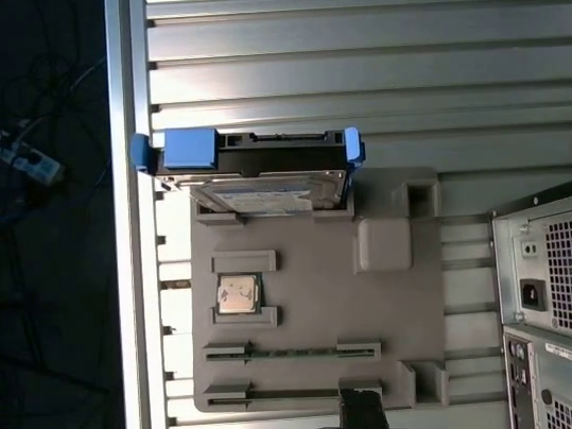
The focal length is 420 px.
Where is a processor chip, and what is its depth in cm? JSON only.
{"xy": [239, 295], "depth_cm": 35.3}
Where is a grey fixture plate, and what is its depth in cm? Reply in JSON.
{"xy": [310, 305], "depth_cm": 36.4}
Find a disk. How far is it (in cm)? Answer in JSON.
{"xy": [246, 173], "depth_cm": 21.9}
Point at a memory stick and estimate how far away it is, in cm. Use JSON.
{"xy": [293, 352], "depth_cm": 35.3}
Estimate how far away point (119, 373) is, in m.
1.18
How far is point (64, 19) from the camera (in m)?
1.22
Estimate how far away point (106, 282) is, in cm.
118.7
